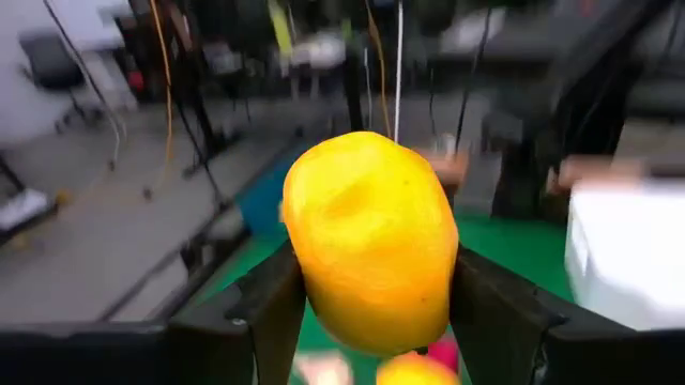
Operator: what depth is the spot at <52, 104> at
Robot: 333.3 centimetres
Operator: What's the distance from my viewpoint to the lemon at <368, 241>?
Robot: 8.0 centimetres
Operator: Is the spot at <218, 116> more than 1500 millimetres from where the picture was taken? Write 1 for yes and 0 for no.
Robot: 1
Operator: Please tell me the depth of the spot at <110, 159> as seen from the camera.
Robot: 297.8 centimetres
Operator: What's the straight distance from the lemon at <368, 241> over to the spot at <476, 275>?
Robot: 2.7 centimetres
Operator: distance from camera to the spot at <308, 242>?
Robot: 8.4 centimetres
